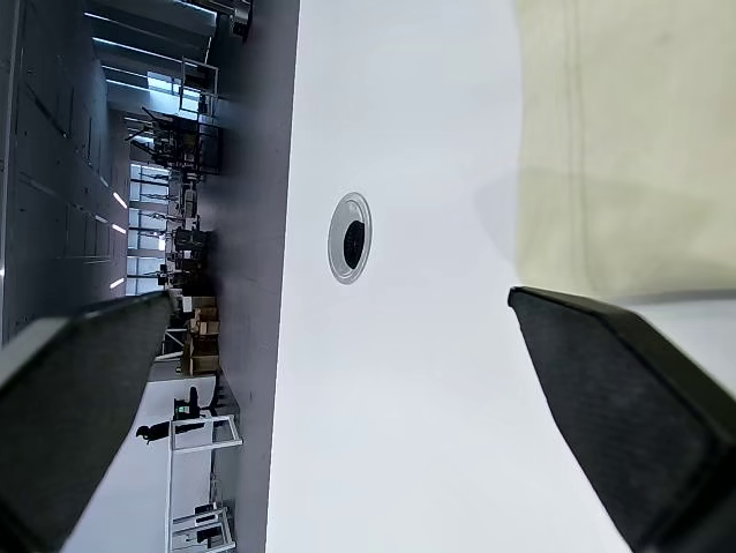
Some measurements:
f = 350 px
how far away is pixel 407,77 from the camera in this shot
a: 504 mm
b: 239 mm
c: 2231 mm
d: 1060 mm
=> b
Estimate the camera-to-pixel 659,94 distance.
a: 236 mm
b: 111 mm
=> b
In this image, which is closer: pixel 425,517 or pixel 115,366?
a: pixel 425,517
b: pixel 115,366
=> b
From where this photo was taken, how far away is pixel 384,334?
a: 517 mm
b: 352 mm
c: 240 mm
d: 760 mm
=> c
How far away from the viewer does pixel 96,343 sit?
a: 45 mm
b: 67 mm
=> b
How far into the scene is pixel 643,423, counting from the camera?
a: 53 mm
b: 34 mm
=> a
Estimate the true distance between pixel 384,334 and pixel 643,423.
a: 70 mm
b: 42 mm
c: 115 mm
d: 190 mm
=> d
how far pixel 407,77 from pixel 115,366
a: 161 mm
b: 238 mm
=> b
